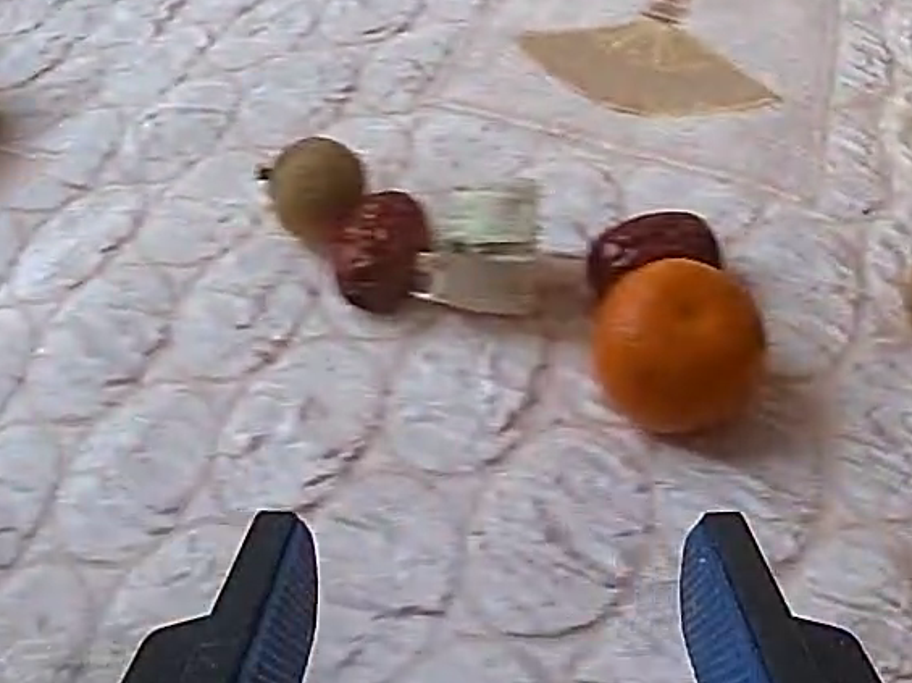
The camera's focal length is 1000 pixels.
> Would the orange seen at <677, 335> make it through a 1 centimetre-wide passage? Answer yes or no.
No
